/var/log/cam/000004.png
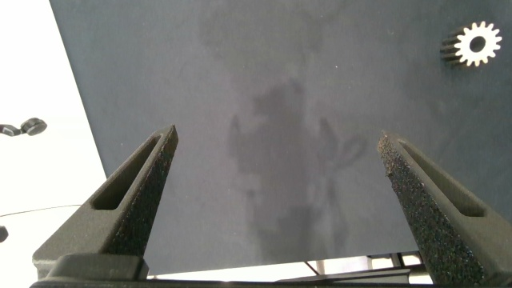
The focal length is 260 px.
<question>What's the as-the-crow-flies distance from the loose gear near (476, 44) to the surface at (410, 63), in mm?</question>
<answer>60 millimetres.</answer>
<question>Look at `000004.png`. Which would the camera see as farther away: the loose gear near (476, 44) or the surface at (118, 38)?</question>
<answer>The surface at (118, 38).</answer>
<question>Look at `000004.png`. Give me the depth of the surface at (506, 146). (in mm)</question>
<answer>299 millimetres.</answer>
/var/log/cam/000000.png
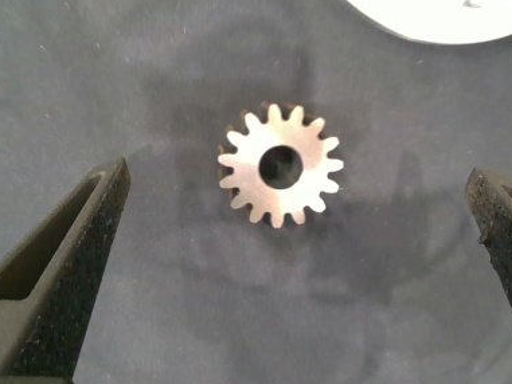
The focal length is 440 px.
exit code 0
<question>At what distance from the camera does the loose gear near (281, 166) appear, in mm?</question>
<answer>158 millimetres.</answer>
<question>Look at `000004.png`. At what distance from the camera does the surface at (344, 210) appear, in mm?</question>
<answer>335 millimetres.</answer>
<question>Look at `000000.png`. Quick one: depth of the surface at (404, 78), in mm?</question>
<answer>167 millimetres.</answer>
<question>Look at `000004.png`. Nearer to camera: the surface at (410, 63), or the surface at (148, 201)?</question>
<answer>The surface at (148, 201).</answer>
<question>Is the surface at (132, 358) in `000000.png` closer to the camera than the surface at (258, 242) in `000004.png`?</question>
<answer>Yep.</answer>
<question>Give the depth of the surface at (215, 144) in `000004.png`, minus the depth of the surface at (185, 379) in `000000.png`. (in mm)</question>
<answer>143 millimetres.</answer>
